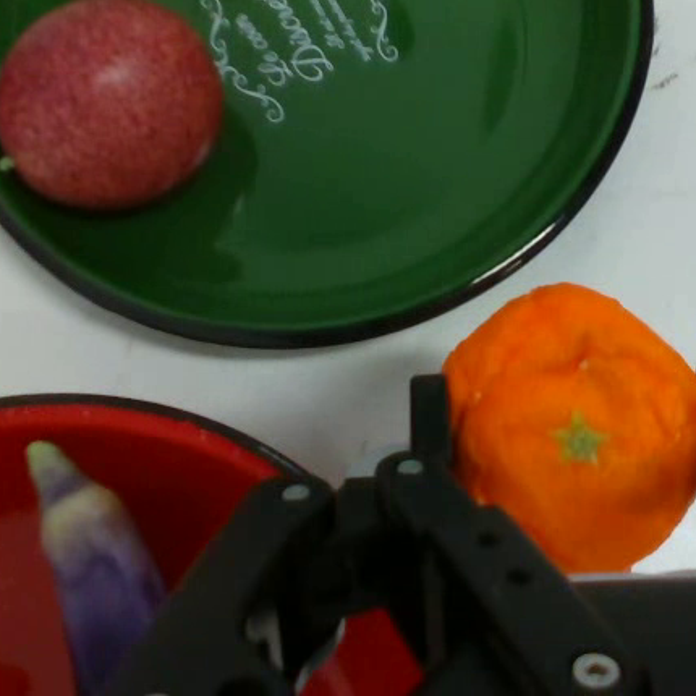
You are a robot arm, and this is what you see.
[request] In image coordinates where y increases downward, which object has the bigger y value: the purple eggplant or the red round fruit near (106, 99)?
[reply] the purple eggplant
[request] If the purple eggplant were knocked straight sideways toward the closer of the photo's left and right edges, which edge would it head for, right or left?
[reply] left
